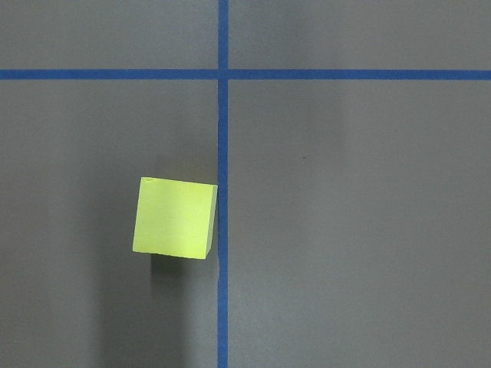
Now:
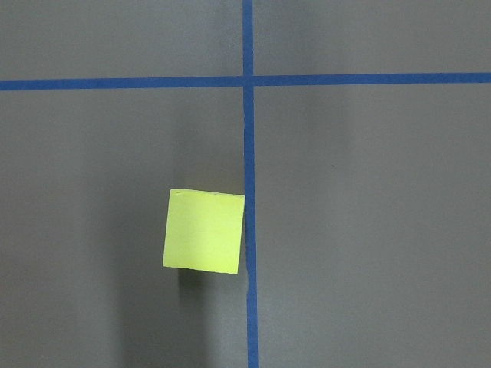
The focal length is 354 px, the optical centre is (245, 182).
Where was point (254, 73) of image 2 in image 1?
[229, 67]
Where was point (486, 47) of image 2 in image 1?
[451, 47]
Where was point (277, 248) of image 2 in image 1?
[248, 236]
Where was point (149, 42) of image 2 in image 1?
[127, 34]
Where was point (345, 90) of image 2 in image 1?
[316, 85]
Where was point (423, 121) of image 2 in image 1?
[390, 117]
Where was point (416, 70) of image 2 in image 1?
[385, 68]
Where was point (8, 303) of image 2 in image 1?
out of view
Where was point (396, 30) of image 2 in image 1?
[366, 28]
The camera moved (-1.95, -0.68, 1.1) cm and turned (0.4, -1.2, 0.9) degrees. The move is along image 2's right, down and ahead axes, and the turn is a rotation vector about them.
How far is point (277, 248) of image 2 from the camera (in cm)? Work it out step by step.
In image 1: (248, 236)
Lens distortion: small
Without the rotation = (248, 236) rotated by (-0.4, 1.2, -0.9) degrees = (256, 238)
Parallax in x = 256 − 277 = -21 px
Pixels from centre = 256 − 245 = 11 px
Depth = (focal length × move right − pixels from centre × move ahead) ÷ parallax = (354 × (-1.95) − 11 × 1.1) ÷ (-21) = (-690.3 − 12.1) ÷ (-21) = -702.4 ÷ (-21) = 33.4 cm
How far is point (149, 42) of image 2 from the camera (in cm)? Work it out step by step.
In image 1: (127, 34)
Lens distortion: small
Without the rotation = (127, 34) rotated by (-0.4, 1.2, -0.9) degrees = (133, 40)
Parallax in x = 133 − 149 = -16 px
Pixels from centre = 133 − 245 = -112 px
Depth = (focal length × move right − pixels from centre × move ahead) ÷ parallax = (354 × (-1.95) − (-112) × 1.1) ÷ (-16) = (-690.3 − (-123.2)) ÷ (-16) = -567.1 ÷ (-16) = 35.4 cm
